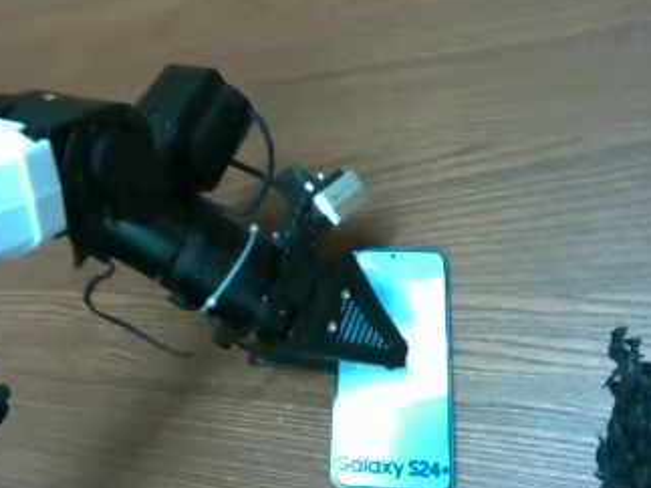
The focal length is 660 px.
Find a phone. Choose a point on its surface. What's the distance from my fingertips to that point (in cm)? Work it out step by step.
Where the fingertips would meet: at (301, 395), depth ≈ 9.5 cm
Phone: at (392, 416), depth ≈ 42.9 cm
Ahead = object depth − fingertip depth = 42.9 − 9.5 = 33.4 cm
Right of the fingertips ≈ 5.9 cm
Down from the fingertips ≈ 13.7 cm
Distance = √(ahead² + right² + down²) = √(33.4² + 5.9² + 13.7²) = 36.6 cm
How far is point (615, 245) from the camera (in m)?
0.434
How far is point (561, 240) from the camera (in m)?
0.450
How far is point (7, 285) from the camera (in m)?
0.634
